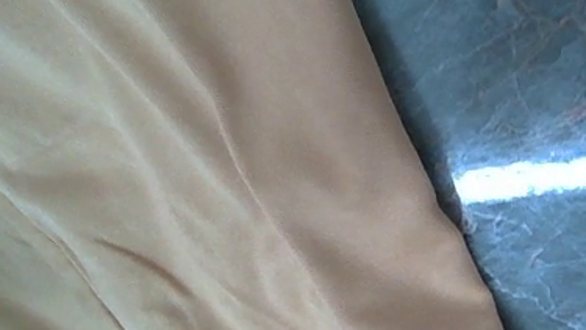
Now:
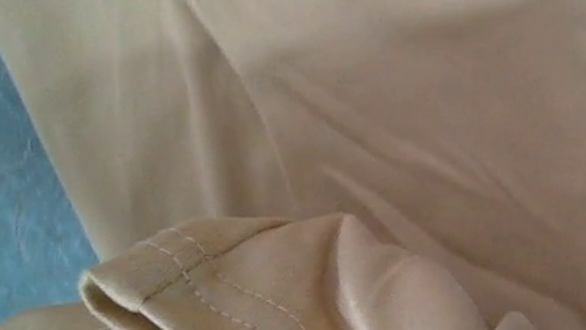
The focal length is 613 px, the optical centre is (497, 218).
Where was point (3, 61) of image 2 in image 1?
out of view
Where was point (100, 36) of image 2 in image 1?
out of view
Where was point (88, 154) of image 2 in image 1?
out of view
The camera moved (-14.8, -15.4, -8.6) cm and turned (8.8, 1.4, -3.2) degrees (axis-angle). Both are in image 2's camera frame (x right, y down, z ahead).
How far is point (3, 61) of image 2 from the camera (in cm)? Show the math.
Match in image 1: out of view, so can't triangulate
Estimated depth ≈ 20.3 cm
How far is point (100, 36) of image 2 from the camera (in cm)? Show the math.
Match in image 1: out of view, so can't triangulate
Estimated depth ≈ 19.0 cm
